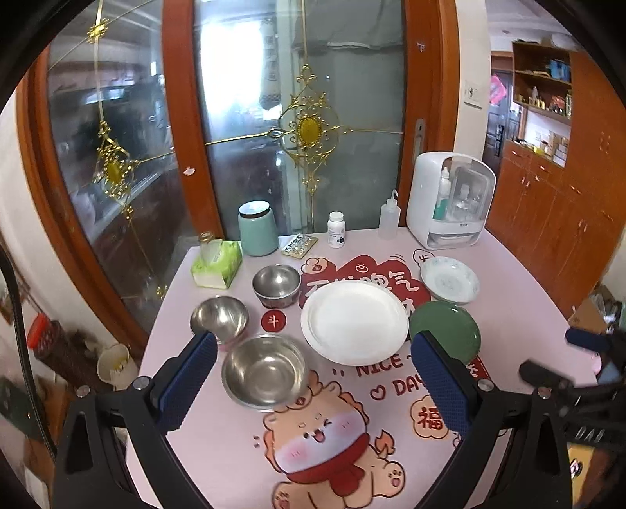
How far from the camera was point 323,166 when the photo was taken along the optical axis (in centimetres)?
69.1

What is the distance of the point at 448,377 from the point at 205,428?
42.0 cm

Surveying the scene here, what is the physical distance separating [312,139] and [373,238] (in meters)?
0.357

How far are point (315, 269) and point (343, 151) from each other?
366mm

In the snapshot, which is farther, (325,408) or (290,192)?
(290,192)

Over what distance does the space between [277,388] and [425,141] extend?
798 millimetres

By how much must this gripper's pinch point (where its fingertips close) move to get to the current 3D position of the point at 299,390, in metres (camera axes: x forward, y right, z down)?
(0.231, -0.020, 0.173)

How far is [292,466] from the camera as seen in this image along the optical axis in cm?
28.0

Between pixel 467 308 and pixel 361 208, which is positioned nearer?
pixel 467 308

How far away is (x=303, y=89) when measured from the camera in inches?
20.80

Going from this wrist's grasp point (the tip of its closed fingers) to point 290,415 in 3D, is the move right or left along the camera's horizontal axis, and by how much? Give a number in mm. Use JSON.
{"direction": "left", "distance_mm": 35}

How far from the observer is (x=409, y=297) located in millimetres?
551

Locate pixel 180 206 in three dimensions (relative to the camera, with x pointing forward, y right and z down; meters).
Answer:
(0.723, -0.449, -0.204)

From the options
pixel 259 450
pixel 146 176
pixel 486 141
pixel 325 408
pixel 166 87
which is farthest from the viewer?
pixel 486 141

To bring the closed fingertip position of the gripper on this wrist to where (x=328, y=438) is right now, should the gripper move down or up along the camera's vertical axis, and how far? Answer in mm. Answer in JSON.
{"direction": "down", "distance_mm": 245}

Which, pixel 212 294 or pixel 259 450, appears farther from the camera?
pixel 212 294

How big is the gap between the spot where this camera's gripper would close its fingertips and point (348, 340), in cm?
36.5

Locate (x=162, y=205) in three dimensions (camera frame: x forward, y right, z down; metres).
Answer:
(0.707, -0.519, -0.208)

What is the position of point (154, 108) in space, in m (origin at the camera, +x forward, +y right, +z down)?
(0.492, -0.473, -0.473)

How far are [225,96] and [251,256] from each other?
477 millimetres

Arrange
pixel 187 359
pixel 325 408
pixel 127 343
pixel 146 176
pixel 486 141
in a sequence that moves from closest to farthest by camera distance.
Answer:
pixel 187 359 → pixel 325 408 → pixel 146 176 → pixel 127 343 → pixel 486 141

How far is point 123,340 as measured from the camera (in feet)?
3.401

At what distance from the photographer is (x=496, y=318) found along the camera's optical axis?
0.471 meters

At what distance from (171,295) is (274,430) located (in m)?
0.452

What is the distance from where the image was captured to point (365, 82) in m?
0.532

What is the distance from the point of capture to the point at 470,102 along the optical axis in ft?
1.739

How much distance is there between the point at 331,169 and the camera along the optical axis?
2.300 feet
